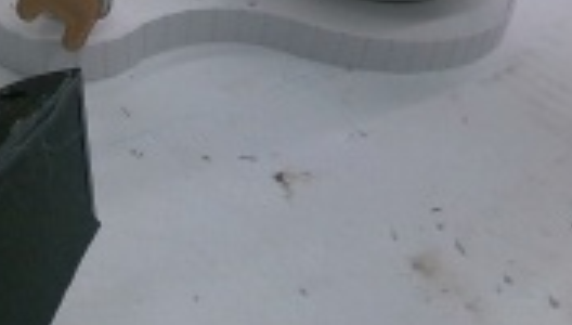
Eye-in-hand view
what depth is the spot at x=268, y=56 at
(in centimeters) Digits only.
28.0
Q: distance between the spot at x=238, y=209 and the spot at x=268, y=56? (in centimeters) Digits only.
8.7
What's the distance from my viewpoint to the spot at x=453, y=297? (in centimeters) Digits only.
20.5
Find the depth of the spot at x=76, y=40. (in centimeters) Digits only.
23.7
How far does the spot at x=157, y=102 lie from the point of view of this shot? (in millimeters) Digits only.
246
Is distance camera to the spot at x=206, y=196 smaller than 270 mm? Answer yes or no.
Yes.
